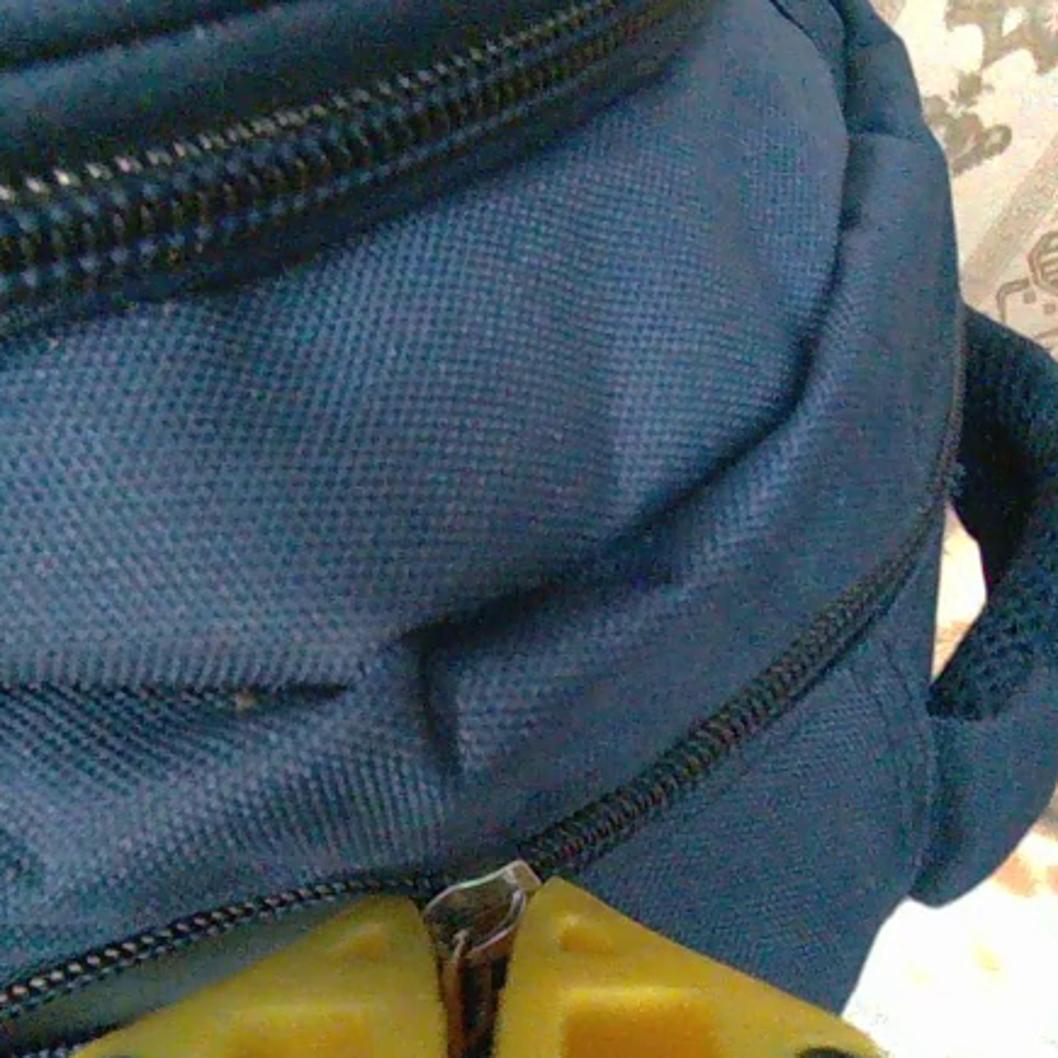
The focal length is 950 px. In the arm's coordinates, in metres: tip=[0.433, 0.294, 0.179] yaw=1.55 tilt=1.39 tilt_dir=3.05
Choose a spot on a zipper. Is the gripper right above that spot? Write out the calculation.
Zipper: pixel (716, 726)
Going straight down, the gripper lands at: (466, 944)
Gap right in the image ≈ 0.018 m
Gap up in the image ≈ 0.013 m
Image right, in the arm's axes = (cos(yaw), sin(yaw)) = (cos(1.55), sin(1.55)) = (0.021, 1.000)
Image up, in the arm's axes = (-sin(yaw), cos(yaw)) = (-1.000, 0.021)
Move = gap right × image right + gap up × image up = 0.018 × (0.021, 1.000) + 0.013 × (-1.000, 0.021) = (-0.013, 0.018) m
Target = tip + move = (0.433, 0.294) + (-0.013, 0.018) = (0.420, 0.312) m
Distance to move = √((-0.013)² + 0.018²) = 0.022 m
Lined up (within 0.02 m)? 0.022 ≥ 0.02, so no
